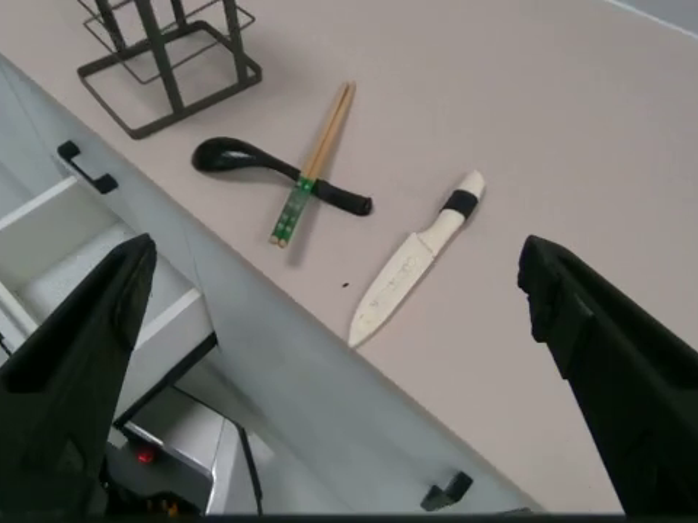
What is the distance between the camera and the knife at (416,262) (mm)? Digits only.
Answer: 379
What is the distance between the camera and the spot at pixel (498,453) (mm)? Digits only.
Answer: 321
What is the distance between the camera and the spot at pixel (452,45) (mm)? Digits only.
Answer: 555
